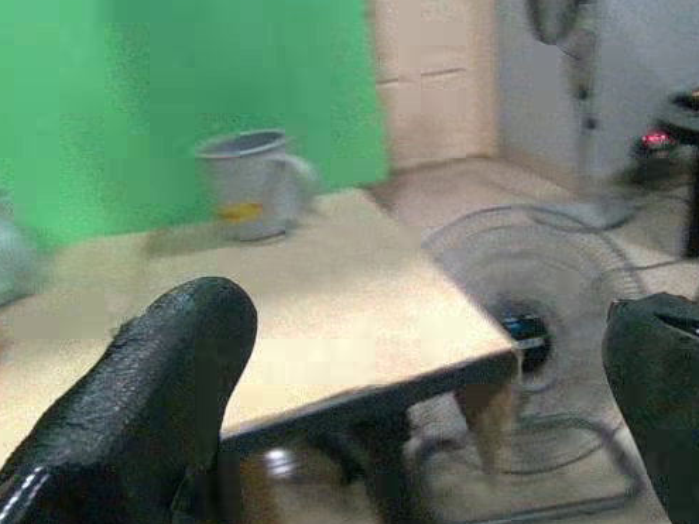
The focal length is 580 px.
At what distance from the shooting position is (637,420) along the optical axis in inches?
3.29

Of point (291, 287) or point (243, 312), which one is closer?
point (243, 312)

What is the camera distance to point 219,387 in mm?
89

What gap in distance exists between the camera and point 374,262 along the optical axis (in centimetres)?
45.1

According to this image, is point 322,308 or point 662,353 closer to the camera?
point 662,353

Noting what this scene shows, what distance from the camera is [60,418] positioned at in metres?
0.064

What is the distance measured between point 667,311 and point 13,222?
0.525m

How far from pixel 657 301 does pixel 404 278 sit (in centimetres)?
32.9

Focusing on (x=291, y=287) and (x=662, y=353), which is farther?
(x=291, y=287)

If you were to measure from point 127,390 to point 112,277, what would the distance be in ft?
1.551

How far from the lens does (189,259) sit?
1.682 ft

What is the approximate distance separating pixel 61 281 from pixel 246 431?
308 millimetres

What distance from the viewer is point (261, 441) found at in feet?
0.946

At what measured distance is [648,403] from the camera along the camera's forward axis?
81 millimetres

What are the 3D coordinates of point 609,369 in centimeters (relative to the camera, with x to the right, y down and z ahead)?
(4.5, 1.9, 9.6)

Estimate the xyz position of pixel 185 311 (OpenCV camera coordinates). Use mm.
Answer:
(-23, 7, 81)

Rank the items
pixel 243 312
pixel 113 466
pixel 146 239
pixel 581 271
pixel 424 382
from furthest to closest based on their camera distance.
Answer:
pixel 581 271
pixel 146 239
pixel 424 382
pixel 243 312
pixel 113 466

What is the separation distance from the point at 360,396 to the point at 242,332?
206 millimetres

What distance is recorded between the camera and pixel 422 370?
30.4 centimetres

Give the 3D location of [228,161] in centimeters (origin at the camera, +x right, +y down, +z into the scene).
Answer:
(-10.4, -8.5, 49.9)

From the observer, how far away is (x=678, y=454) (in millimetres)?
75

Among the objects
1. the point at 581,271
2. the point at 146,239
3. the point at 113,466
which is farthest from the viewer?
the point at 581,271

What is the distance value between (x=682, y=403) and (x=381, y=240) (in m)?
0.414
